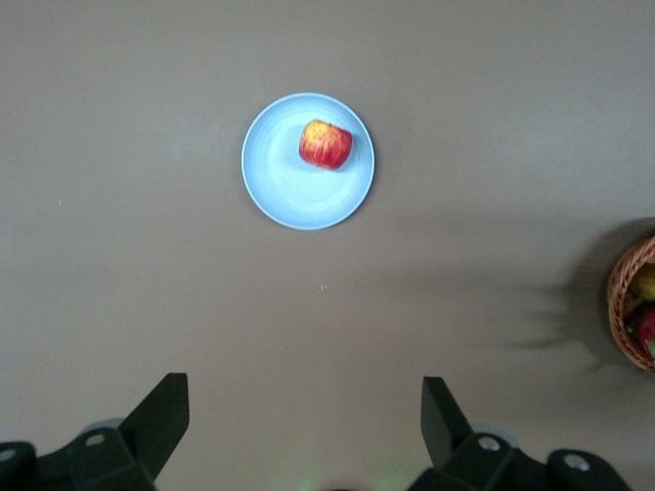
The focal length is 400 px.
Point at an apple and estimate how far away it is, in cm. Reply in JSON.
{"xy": [325, 143], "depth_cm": 54.0}
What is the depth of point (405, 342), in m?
0.661
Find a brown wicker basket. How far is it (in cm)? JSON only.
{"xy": [621, 301], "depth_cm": 56.6}
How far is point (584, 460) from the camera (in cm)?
9.5
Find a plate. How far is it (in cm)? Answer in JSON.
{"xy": [303, 196], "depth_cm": 61.9}
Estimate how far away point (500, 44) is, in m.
0.571
